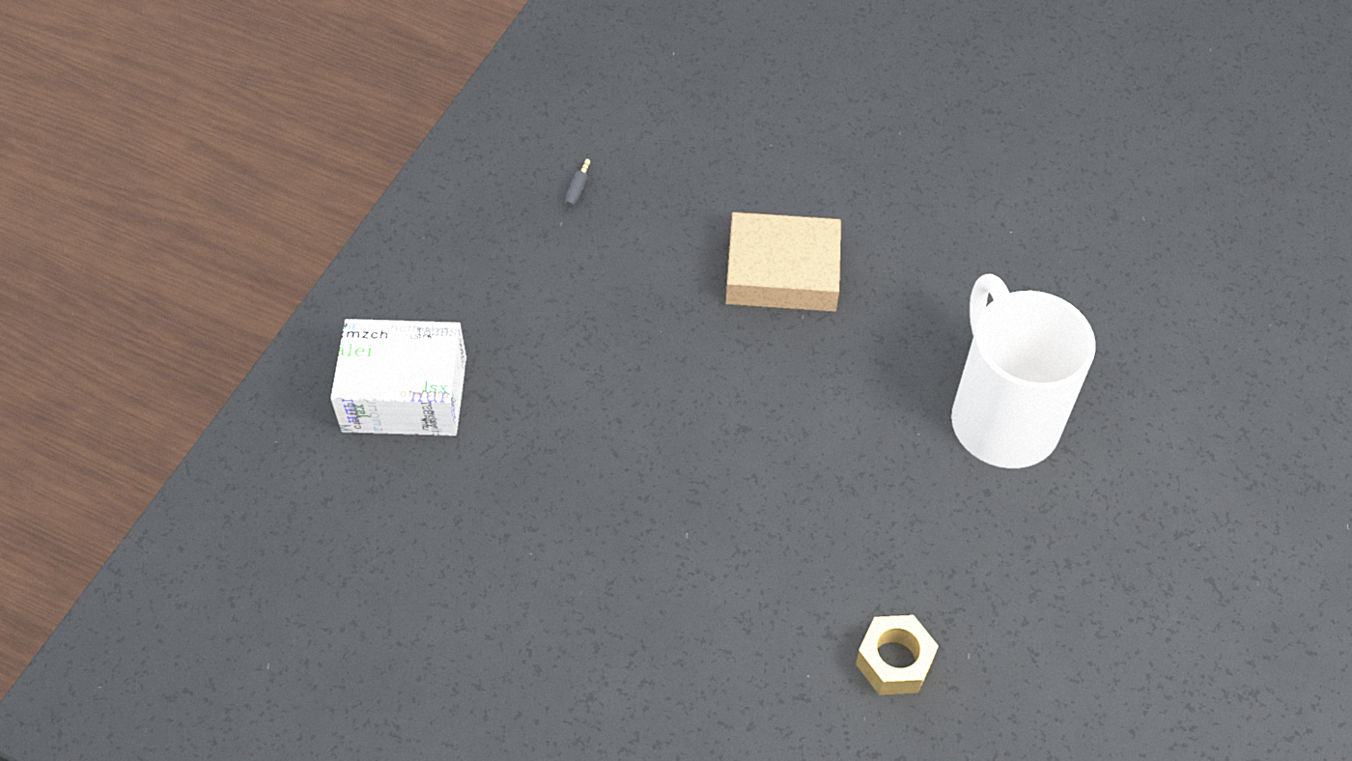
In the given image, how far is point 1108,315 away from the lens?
103.3 cm

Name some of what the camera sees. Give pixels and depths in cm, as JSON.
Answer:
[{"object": "nut", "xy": [906, 636], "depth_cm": 89.3}, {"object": "box", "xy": [784, 262], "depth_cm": 102.4}]

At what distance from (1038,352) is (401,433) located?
39.9 centimetres

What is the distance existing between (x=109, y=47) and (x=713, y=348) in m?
1.517

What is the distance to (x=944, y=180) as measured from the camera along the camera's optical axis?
3.592ft

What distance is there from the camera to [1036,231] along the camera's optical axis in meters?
1.071

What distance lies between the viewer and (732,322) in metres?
1.026

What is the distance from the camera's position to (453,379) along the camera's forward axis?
0.956 meters

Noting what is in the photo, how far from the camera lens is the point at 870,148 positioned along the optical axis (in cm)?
111.0

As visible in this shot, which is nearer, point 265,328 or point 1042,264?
point 1042,264

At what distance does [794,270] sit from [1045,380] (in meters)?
0.175

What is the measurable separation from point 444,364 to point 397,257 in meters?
0.129

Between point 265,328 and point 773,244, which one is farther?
point 265,328

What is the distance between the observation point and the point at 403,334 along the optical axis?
0.969m

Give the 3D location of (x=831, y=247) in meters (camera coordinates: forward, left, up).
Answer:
(1.031, -0.103, 0.088)

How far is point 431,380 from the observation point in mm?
951

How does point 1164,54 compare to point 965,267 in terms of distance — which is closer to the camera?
point 965,267

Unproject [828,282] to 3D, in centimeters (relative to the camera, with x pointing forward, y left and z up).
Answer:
(101.6, -9.9, 6.4)
